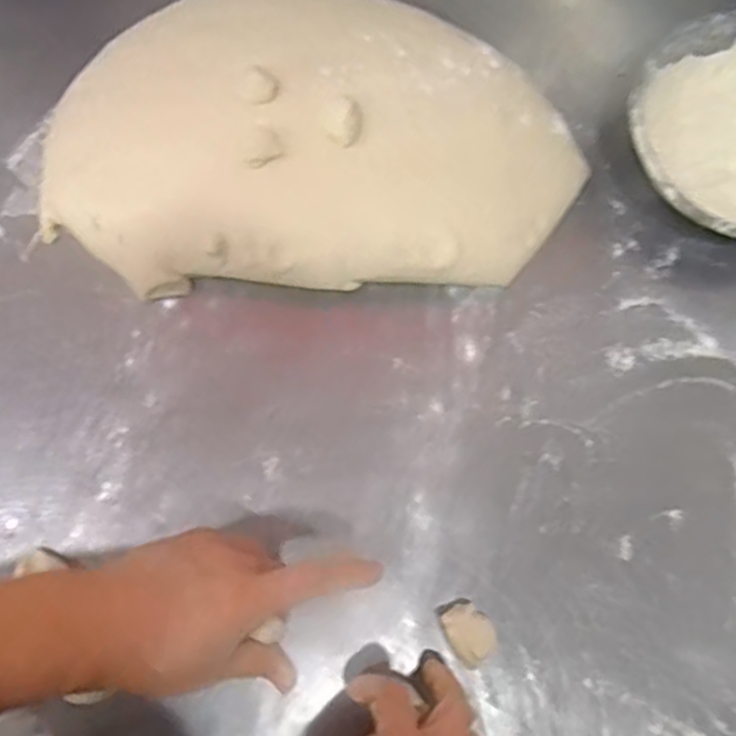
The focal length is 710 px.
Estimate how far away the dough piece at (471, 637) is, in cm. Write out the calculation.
Opposite edges: (444, 605), (489, 656)
Physical size ≈ 4.4 cm
Size in the image = √((489 − 444)² + (656 − 605)²) = 68 px
Distance from the camera = focal length × physical size / size in the image = 710 × 4.4 / 68 = 45.9 cm
